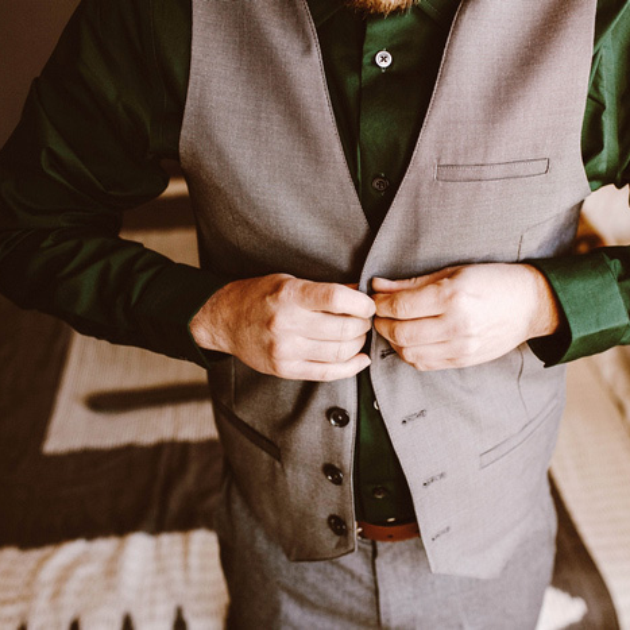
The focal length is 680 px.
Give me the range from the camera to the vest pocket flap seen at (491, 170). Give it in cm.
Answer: 58.7 centimeters
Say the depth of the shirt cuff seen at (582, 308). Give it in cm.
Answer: 61.7 centimeters
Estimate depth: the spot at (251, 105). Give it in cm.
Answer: 59.1 centimeters
